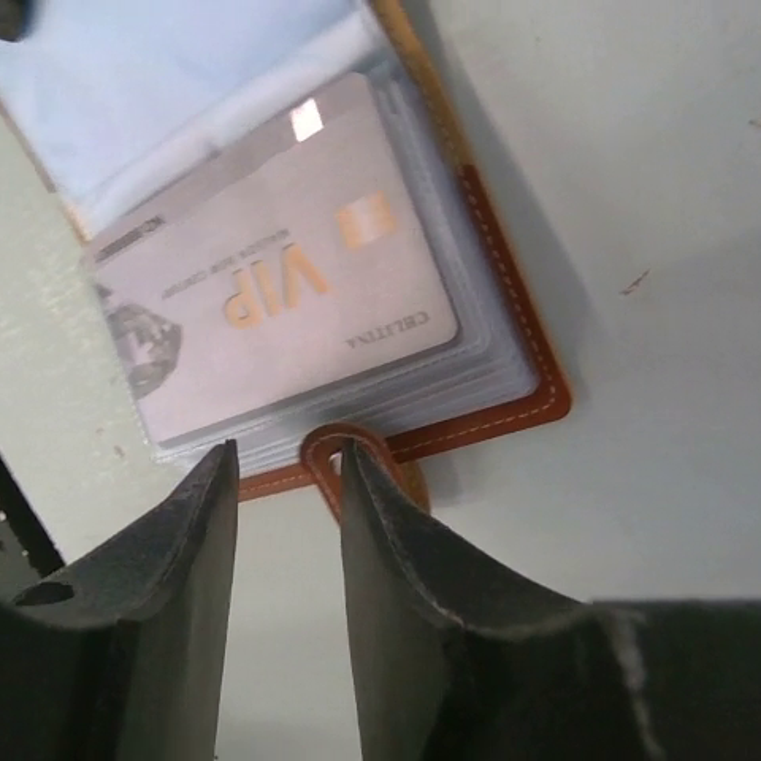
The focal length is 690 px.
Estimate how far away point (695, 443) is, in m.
0.143
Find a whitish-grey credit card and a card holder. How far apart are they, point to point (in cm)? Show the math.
Whitish-grey credit card: at (271, 289), depth ≈ 14.7 cm
Card holder: at (393, 62), depth ≈ 13.0 cm
Gap in the image plane ≈ 4.7 cm
Depth gap = 14.7 - 13.0 = 1.7 cm
Straight-line distance = √(gap in the image plane² + depth gap²) = √(4.7² + 1.7²) = 5.0 cm
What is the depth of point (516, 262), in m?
0.143
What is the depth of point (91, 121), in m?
0.166
